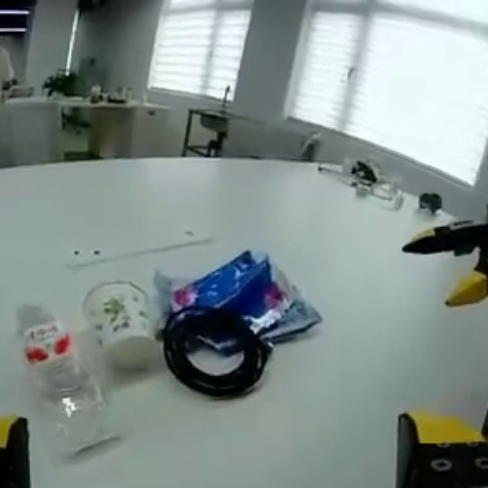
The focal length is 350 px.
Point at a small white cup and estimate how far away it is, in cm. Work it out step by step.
Location: (116, 305)
Endpoints: (93, 330), (151, 320)
Span in the image = √((151 − 93)² + (330 − 320)²) = 59 px
Actual span ≈ 6.0 cm
Depth = focal length × actual span ÷ span in the image = 350 × 6.0 ÷ 59 = 35.6 cm
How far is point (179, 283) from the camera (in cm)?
48.6
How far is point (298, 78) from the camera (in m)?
2.68
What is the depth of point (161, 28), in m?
3.93
